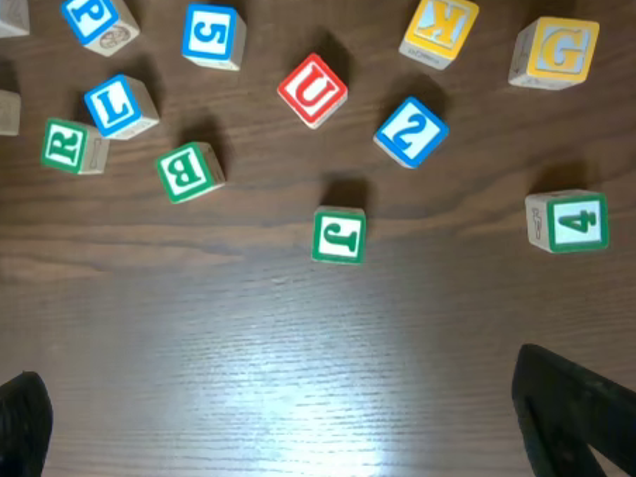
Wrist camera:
What's the distance to point (185, 86) from the camera position? [cm]
=> 29.4 centimeters.
Is point (78, 137) more distant from the camera than 10 centimeters? Answer yes or no.
=> Yes.
Estimate the distance from the camera to point (387, 114). [cm]
=> 29.1 centimeters.
